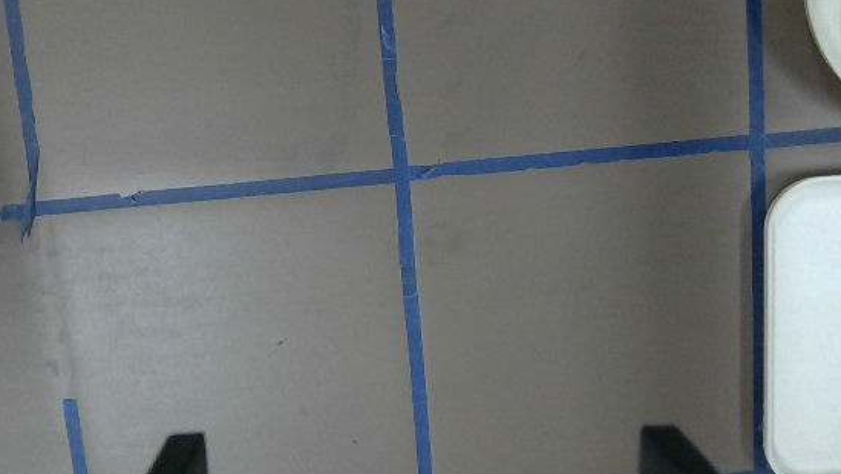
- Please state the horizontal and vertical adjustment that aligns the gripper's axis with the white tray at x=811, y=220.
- 28.9 cm right and 0.1 cm up should do it.
